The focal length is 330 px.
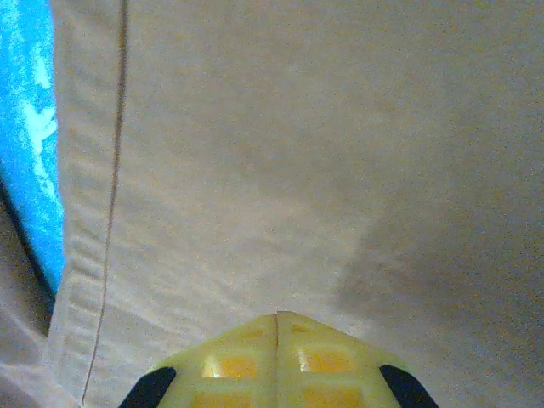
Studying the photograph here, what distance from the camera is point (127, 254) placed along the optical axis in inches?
5.73

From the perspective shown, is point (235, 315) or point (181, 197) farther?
point (235, 315)

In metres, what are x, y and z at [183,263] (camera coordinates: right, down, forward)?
(-0.036, 0.023, 0.133)

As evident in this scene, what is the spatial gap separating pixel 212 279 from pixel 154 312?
5.2 cm

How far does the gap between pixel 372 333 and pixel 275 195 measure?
0.06 meters

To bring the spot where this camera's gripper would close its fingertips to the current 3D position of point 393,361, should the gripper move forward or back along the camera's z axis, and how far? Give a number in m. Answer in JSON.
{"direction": "back", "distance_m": 0.029}

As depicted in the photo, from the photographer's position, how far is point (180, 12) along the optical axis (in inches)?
3.24

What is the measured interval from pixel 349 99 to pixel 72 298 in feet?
0.60

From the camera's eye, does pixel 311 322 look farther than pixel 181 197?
No

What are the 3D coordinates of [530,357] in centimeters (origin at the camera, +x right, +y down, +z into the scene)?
(7.2, 4.3, 9.3)

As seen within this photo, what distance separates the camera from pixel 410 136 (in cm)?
7.6

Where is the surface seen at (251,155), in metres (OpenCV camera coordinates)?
(-0.006, -0.014, 0.095)

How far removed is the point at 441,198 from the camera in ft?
0.26

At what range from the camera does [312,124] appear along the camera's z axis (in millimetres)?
84

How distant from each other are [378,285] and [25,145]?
0.15m

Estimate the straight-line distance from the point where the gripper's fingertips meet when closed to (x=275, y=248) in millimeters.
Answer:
26

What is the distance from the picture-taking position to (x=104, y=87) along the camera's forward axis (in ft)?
0.34

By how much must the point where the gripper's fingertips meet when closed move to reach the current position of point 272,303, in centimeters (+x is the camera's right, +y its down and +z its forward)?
(-0.1, 0.2, 3.0)

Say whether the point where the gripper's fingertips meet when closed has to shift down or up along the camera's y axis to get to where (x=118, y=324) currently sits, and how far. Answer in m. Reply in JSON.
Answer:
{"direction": "down", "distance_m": 0.031}

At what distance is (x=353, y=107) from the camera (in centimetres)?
7.8

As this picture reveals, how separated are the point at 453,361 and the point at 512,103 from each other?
8.1 centimetres

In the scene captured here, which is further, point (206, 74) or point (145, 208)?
point (145, 208)

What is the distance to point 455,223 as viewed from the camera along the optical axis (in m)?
0.08

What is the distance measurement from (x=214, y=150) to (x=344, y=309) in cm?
6.8

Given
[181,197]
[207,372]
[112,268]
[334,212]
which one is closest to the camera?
[207,372]

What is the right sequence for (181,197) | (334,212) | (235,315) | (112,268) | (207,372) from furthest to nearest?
(112,268), (235,315), (181,197), (334,212), (207,372)

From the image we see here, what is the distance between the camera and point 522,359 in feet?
0.31
